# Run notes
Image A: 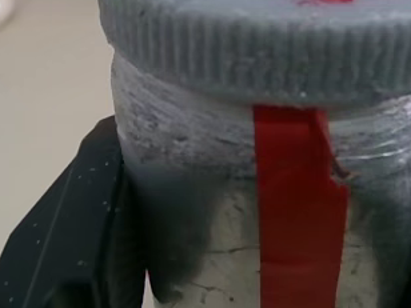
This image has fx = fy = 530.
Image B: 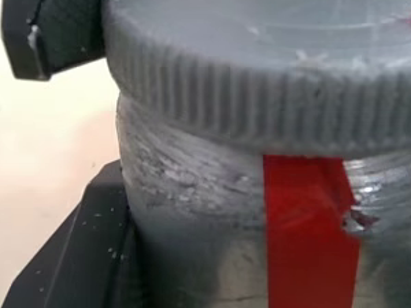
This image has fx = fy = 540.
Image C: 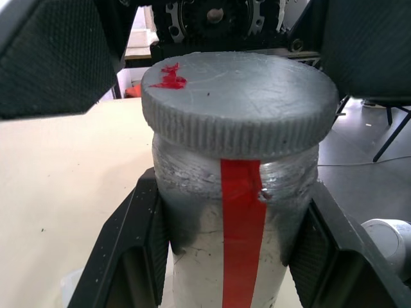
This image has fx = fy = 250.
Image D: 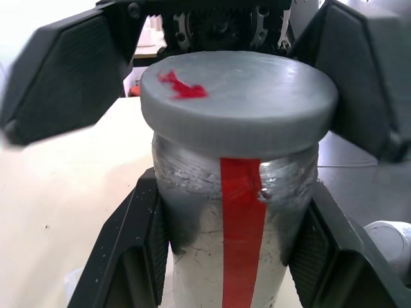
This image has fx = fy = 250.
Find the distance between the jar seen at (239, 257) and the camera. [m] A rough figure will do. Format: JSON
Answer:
{"result_m": 0.07}
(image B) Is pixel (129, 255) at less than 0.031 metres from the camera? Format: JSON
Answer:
{"result": false}
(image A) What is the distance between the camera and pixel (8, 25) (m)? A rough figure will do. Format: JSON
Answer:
{"result_m": 0.48}
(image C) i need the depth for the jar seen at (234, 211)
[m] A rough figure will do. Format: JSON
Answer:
{"result_m": 0.06}
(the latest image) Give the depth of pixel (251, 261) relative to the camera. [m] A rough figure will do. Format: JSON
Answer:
{"result_m": 0.07}
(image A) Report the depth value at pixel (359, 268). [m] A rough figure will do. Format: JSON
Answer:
{"result_m": 0.07}
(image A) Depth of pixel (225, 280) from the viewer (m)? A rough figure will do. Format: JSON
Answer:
{"result_m": 0.07}
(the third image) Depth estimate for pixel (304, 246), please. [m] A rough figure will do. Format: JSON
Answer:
{"result_m": 0.07}
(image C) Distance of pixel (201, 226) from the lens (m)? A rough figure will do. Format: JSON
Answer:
{"result_m": 0.06}
